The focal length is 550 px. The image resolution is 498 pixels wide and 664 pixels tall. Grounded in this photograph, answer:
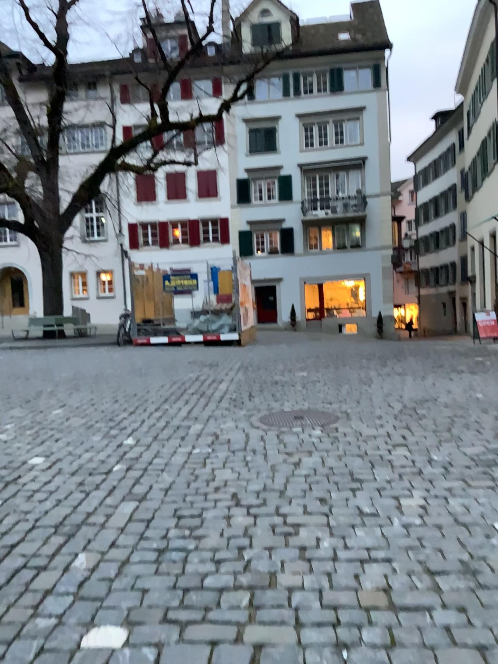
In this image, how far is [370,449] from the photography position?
4367 mm

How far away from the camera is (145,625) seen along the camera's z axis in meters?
2.16

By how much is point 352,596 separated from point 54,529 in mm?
1703

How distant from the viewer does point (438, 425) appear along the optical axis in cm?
490

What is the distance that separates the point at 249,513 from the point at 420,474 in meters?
1.27

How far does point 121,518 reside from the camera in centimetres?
321

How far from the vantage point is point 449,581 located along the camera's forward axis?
7.99ft

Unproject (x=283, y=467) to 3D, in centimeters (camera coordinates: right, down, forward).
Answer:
(25, 103, 404)

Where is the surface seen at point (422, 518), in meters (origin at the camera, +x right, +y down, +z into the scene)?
(0.97, 1.07, 3.07)

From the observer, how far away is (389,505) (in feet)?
10.7

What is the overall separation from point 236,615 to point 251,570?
0.37m

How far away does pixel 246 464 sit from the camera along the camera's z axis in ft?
13.6

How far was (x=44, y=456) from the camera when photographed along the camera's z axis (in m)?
4.43

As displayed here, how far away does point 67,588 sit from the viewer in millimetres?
2479

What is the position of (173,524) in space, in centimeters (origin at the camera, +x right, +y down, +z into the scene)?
(-42, 112, 312)
